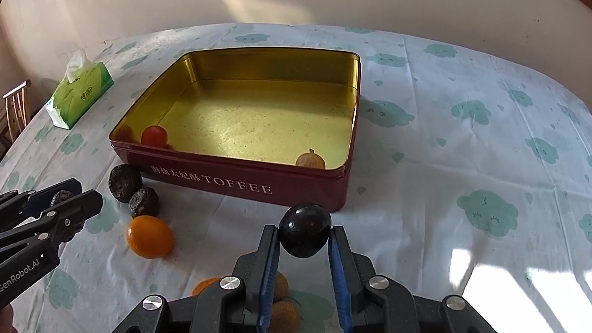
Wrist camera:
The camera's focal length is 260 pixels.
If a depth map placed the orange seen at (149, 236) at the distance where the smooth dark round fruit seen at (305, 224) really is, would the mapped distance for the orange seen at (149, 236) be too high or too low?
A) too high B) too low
B) too low
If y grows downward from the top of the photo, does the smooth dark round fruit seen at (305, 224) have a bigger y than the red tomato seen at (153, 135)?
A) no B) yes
B) yes
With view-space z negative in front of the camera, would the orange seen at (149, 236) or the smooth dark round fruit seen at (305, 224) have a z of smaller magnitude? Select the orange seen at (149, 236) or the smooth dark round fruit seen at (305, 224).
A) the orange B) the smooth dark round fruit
B) the smooth dark round fruit
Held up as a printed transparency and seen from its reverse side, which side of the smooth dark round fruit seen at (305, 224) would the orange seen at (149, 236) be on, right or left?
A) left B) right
B) right
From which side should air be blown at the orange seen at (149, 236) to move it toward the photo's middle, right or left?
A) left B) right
A) left
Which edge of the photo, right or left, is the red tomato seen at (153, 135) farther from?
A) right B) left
A) right
